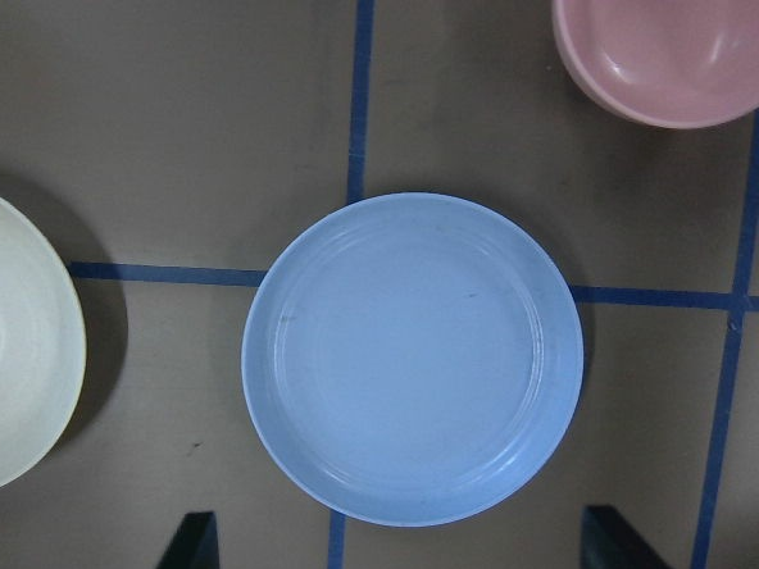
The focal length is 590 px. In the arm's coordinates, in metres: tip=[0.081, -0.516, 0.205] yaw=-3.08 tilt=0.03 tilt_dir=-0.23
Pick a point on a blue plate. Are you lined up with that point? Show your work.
Blue plate: pixel (413, 358)
Where the gripper would land: (381, 373)
Offset right in the picture ≈ 0.020 m
Offset up in the picture ≈ 0.010 m
Picture right, in the arm's axes = (cos(yaw), sin(yaw)) = (cos(-3.08), sin(-3.08)) = (-0.998, -0.062)
Picture up, in the arm's axes = (-sin(yaw), cos(yaw)) = (0.062, -0.998)
Move = offset right * picture right + offset up * picture up = 0.020 * (-0.998, -0.062) + 0.010 * (0.062, -0.998) = (-0.019, -0.011) m
Goal = tip + move = (0.081, -0.516) + (-0.019, -0.011) = (0.062, -0.527) m
Distance to move = sqrt((-0.019)^2 + (-0.011)^2) = 0.022 m
Lined up (within 0.02 m)? 0.022 >= 0.02, so no
